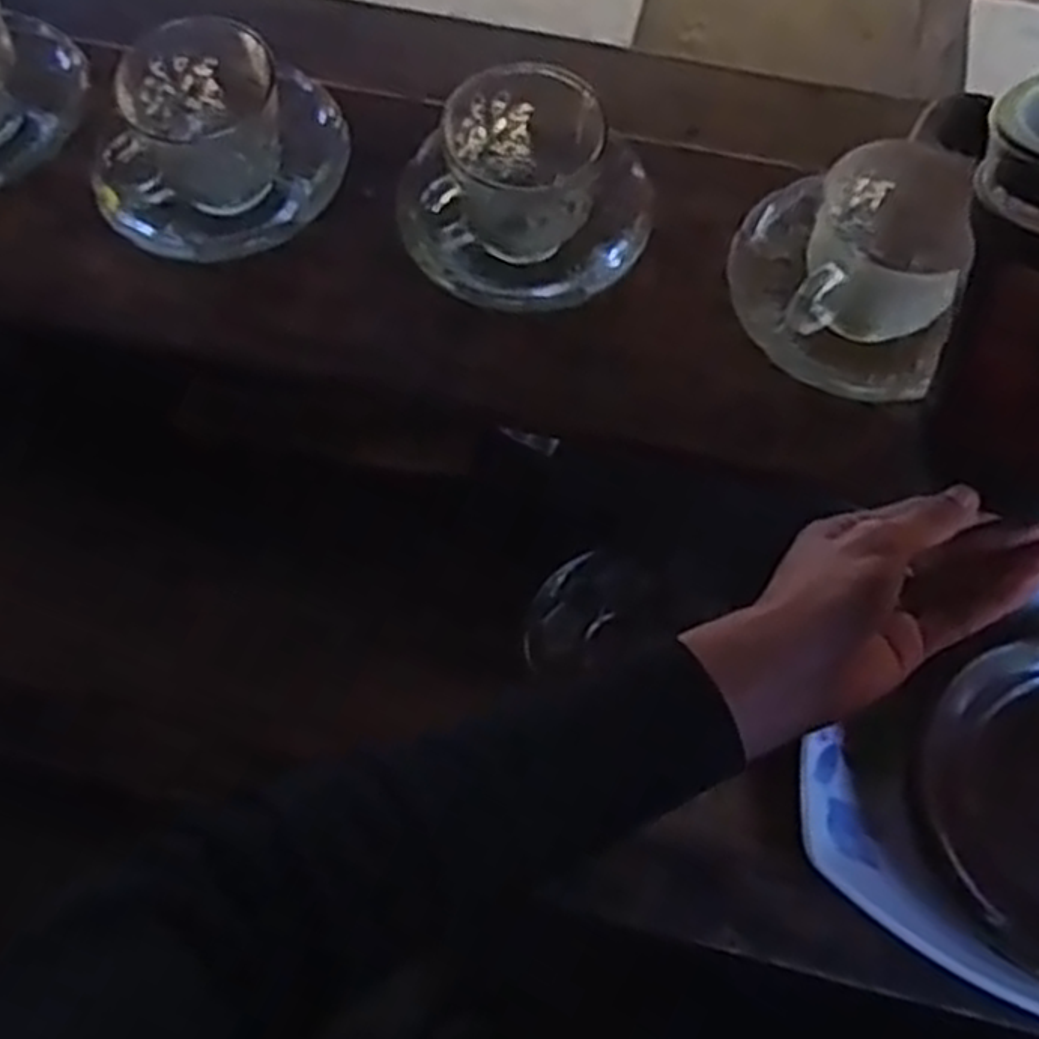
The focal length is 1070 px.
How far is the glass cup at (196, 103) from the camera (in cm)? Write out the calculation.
Endpoints: (213, 15), (213, 216)
True size ≈ 10.9 cm
Apparent size = 216 − 15 = 201 px
Depth = focal length × true size / apparent size = 1070 × 10.9 / 201 = 58.0 cm
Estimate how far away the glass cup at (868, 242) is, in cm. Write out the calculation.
Endpoints: (879, 140), (879, 344)
True size ≈ 10.2 cm
Apparent size = 344 − 140 = 204 px
Depth = focal length × true size / apparent size = 1070 × 10.2 / 204 = 53.5 cm
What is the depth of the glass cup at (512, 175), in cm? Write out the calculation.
Endpoints: (523, 61), (523, 265)
True size ≈ 10.8 cm
Apparent size = 265 − 61 = 204 px
Depth = focal length × true size / apparent size = 1070 × 10.8 / 204 = 56.6 cm
